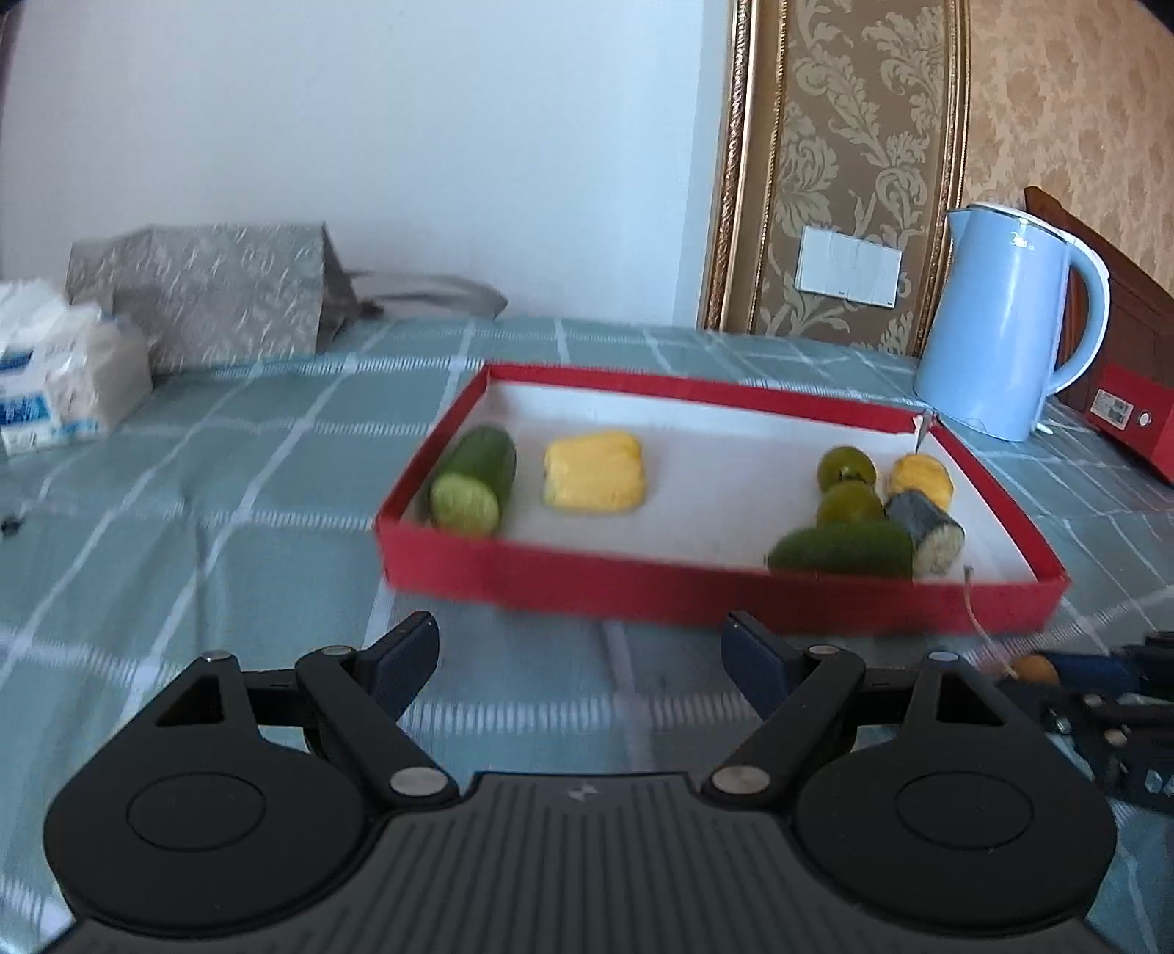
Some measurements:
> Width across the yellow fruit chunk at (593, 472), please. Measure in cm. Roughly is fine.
Close to 5 cm.
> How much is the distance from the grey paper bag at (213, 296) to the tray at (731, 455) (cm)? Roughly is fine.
Roughly 44 cm.
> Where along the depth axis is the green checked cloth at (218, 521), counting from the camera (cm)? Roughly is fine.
23 cm, roughly.
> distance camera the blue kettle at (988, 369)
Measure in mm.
Approximately 421 mm.
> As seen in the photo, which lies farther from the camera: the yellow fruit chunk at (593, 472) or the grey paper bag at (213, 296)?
The grey paper bag is further away.
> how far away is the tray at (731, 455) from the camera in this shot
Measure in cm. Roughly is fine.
Roughly 32 cm from the viewpoint.
